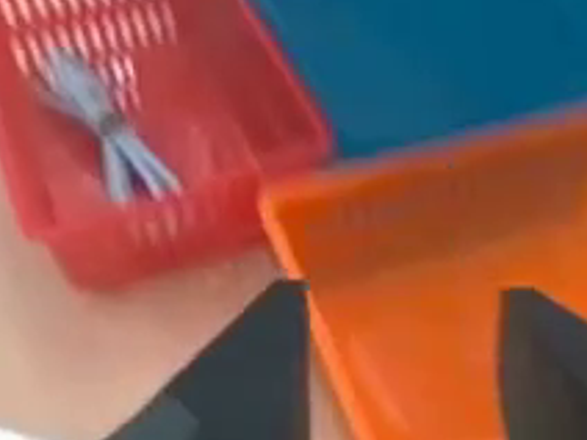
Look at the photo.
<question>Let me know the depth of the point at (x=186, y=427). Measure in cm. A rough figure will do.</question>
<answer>7 cm.</answer>
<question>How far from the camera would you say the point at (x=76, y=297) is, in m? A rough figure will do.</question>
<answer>0.35 m.</answer>
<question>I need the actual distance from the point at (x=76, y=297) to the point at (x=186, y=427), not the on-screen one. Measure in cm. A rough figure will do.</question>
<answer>30 cm.</answer>
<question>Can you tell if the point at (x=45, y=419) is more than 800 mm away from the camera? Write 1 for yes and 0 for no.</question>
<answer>0</answer>
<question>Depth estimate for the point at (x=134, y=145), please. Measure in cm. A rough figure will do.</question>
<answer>38 cm.</answer>
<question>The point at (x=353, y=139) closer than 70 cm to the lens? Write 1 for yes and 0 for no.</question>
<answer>1</answer>
